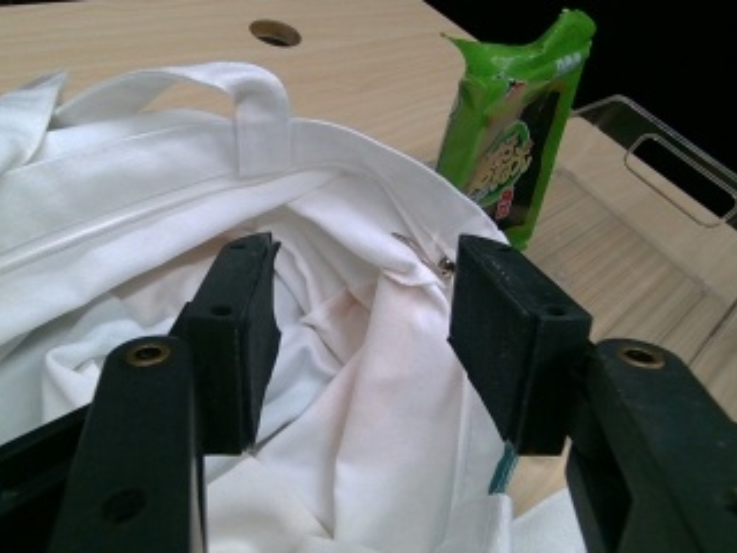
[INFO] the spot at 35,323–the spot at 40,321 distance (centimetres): 0.2
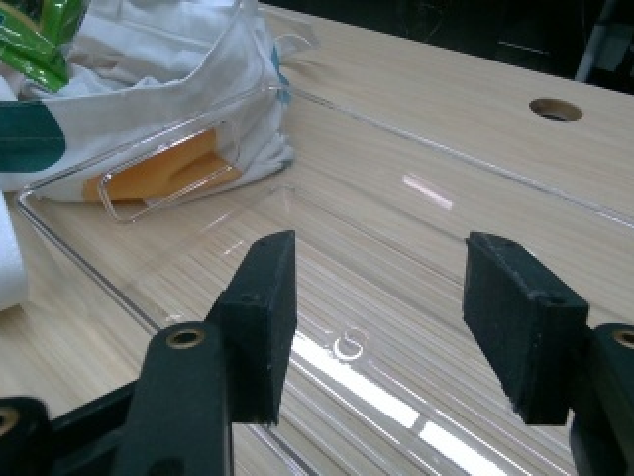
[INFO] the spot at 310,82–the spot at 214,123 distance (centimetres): 21.9
